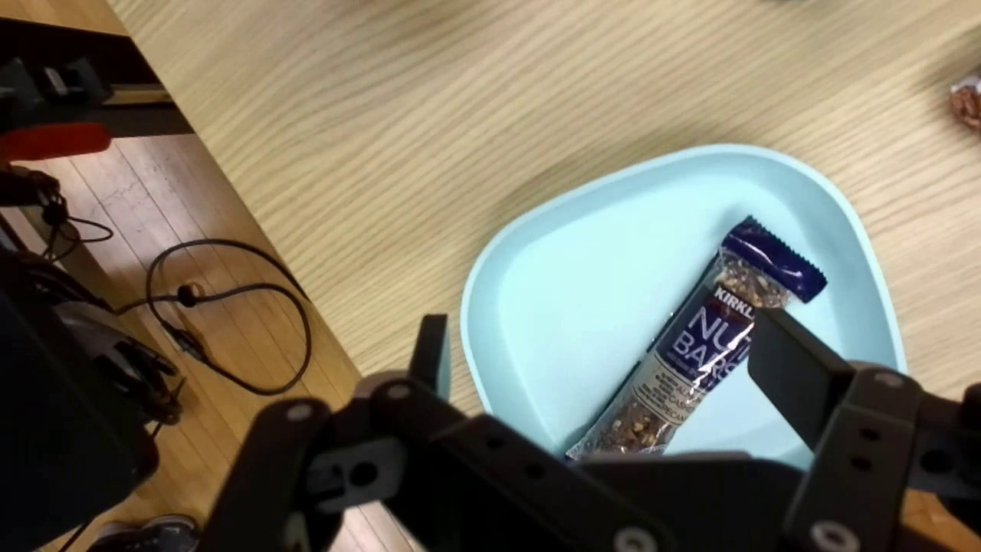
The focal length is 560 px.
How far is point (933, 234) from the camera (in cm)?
25.6
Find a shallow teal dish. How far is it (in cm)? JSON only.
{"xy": [584, 274], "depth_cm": 28.6}
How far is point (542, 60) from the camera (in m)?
0.27
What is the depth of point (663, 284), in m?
0.28
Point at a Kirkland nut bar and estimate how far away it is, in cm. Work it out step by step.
Location: (757, 274)
Edges: (584, 454), (788, 247)
Apparent span = sqrt((788 - 584)^2 + (454 - 247)^2) = 291 px
Actual span ≈ 14.2 cm
Depth = focal length * actual span / apparent span = 560 * 14.2 / 291 = 27.3 cm
